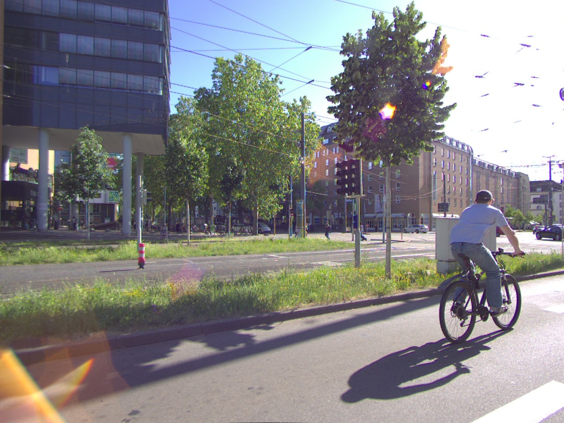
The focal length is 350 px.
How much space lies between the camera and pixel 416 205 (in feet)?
245

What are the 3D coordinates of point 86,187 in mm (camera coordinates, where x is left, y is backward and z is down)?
(14832, -25892, -1729)

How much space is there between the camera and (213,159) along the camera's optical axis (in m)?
37.1

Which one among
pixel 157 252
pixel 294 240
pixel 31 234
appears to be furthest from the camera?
pixel 31 234

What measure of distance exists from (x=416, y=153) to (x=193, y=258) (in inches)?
375

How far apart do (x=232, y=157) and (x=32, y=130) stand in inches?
799

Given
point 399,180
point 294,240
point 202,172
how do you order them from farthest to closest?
point 399,180 → point 294,240 → point 202,172

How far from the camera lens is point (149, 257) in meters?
14.4

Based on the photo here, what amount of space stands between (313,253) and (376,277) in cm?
829

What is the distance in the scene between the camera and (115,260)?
1309 centimetres

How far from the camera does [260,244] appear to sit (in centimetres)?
2087

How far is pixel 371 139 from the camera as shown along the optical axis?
8.07 metres

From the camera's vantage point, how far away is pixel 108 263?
40.4ft

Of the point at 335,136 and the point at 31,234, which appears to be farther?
the point at 31,234

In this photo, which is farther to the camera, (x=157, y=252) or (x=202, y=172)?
(x=202, y=172)

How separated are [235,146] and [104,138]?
47.0 ft

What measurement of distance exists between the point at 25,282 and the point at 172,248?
8480 mm

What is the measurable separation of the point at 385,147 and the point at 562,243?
33.9 feet

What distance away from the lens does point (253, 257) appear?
1477cm

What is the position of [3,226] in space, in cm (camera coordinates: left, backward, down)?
(2681, -3248, 143)

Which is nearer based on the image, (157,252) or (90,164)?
(157,252)

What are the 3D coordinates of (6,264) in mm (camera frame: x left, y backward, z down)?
(9589, -11741, 1767)

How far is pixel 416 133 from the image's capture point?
7.50 meters
